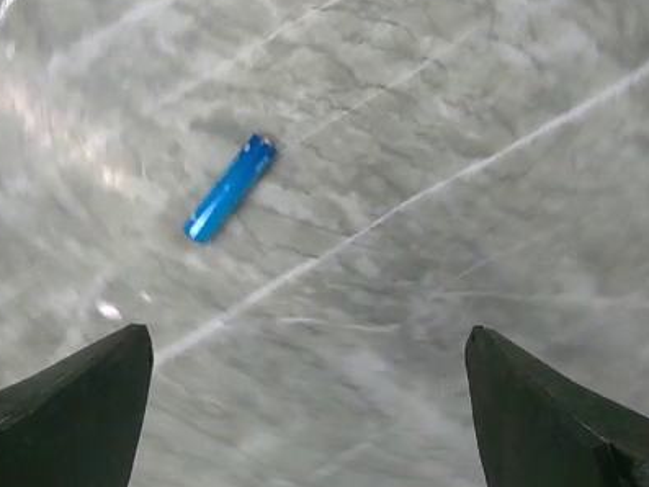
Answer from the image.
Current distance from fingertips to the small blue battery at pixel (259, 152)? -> 9.4 cm
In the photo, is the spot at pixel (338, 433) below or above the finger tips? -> below
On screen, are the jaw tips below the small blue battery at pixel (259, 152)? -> yes
